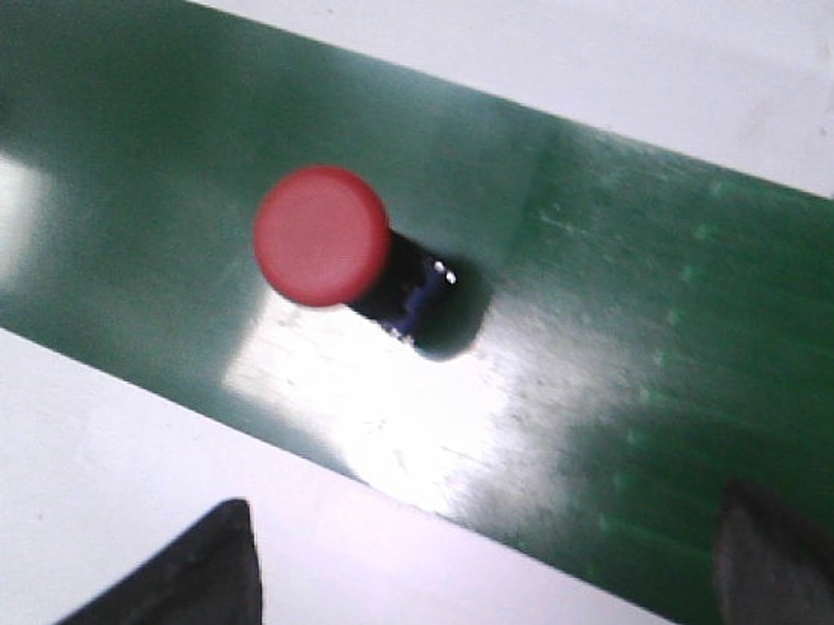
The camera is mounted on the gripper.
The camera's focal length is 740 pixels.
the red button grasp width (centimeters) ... 3
